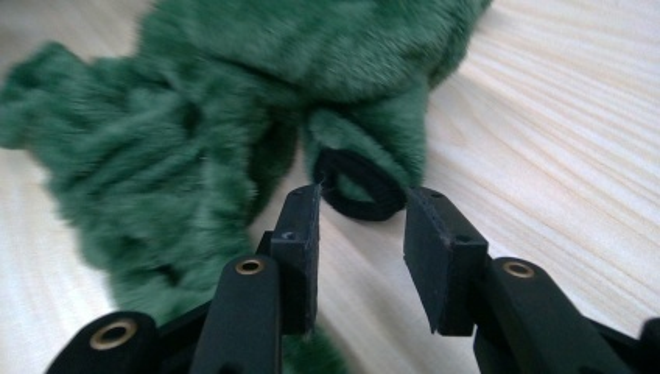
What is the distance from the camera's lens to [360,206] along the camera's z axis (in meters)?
0.138

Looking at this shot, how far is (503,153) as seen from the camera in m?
0.161

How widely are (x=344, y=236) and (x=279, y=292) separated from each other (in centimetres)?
8.7

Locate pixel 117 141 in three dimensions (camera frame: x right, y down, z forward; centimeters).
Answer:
(-8.1, -1.8, 12.9)

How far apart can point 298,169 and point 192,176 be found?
5.1 centimetres

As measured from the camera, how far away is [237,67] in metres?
0.127

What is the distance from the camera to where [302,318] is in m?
0.072

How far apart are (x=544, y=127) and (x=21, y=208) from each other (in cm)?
26.1

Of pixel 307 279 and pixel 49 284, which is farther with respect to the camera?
pixel 49 284

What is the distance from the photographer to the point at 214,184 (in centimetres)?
12.6

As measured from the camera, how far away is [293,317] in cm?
7.2

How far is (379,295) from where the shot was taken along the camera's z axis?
13.3 cm

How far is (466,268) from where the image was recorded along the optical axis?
0.069 m

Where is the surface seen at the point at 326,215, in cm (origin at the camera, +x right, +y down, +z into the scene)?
(-0.2, 1.3, 15.2)

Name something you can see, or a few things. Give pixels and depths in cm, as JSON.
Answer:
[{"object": "black cuff", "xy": [358, 190], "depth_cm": 13.5}]

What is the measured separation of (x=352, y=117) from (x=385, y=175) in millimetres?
27

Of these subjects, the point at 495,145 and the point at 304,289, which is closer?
the point at 304,289

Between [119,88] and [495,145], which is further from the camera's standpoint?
[495,145]
